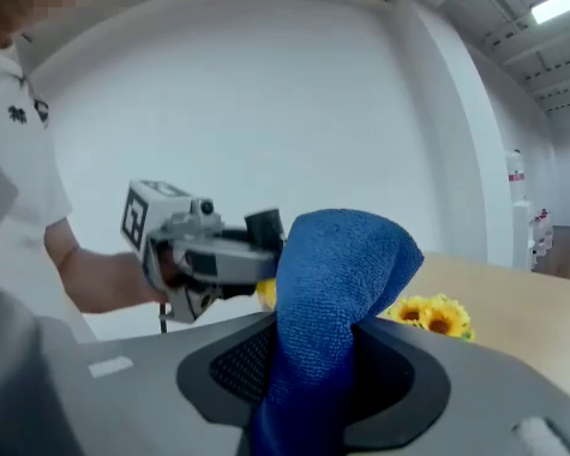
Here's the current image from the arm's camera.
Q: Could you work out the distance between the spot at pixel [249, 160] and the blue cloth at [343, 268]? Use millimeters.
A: 737 millimeters
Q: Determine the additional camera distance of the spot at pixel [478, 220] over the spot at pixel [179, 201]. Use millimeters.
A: 525 millimeters
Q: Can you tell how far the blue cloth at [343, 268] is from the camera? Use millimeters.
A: 89 millimeters
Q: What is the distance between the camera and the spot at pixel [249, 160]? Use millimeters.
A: 735 millimeters
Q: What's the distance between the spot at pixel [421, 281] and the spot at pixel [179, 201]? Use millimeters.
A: 851 millimeters
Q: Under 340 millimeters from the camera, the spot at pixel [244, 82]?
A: no
